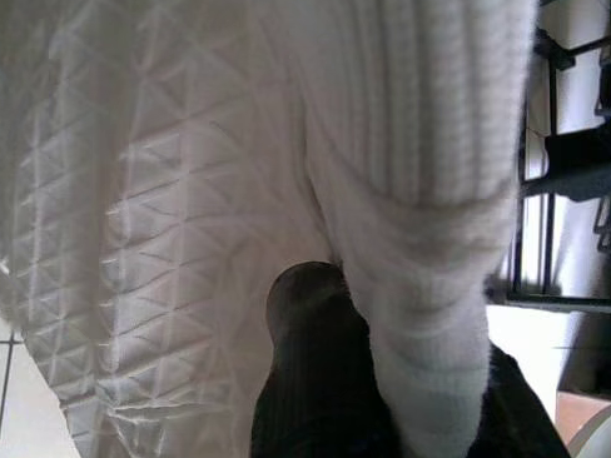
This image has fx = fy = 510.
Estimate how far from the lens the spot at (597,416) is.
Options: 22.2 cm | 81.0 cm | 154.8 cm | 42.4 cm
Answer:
42.4 cm
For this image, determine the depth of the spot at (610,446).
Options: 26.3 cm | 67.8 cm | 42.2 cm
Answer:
42.2 cm
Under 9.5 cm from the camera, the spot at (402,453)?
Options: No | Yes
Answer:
Yes
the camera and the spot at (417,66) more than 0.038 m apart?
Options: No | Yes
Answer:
Yes
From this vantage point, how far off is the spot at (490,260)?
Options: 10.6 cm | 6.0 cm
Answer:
6.0 cm
